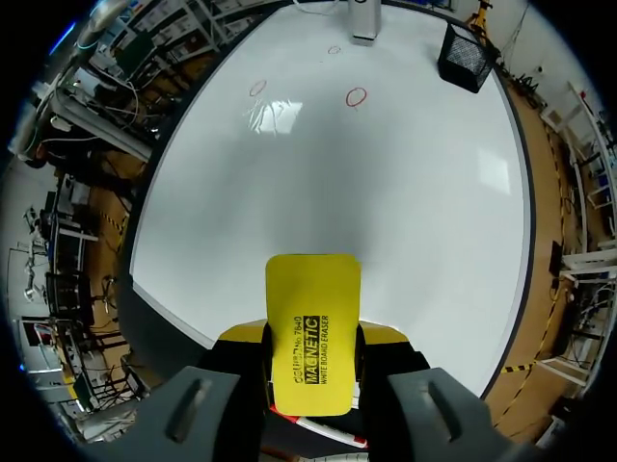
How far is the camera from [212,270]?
219 mm

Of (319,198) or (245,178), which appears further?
(245,178)

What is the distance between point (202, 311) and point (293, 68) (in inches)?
15.07

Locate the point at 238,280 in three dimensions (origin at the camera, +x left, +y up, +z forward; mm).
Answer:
(83, -50, 210)

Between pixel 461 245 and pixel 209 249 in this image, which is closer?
pixel 461 245

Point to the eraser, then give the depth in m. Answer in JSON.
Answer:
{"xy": [313, 319], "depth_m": 0.089}

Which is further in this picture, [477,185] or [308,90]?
[308,90]

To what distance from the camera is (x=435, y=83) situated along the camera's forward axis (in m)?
0.201

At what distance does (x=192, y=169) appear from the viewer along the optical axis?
250 millimetres

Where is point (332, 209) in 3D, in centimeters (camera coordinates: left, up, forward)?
(-1.9, 2.6, 20.2)

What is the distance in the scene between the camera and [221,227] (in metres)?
0.224

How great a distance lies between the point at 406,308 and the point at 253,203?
196 millimetres

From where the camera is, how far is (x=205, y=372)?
5.2 cm

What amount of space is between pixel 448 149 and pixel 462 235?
103 mm

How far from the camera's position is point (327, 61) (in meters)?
0.239

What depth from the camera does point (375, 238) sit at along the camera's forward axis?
19.0 cm

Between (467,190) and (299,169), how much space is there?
0.194 m

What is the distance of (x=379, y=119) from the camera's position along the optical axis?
207 mm
